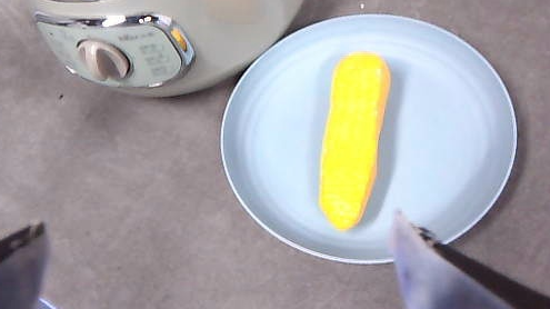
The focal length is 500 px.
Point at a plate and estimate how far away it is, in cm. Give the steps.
Position in the image: (460, 86)
Edge pixels: (230, 185), (505, 90)
Apparent size = √((505 - 230)² + (185 - 90)²) = 291 px
Actual size ≈ 19.7 cm
Distance from the camera = focal length × actual size / apparent size = 500 × 19.7 / 291 = 33.8 cm
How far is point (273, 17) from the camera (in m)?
0.39
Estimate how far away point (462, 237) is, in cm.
32.5
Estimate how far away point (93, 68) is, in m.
0.37
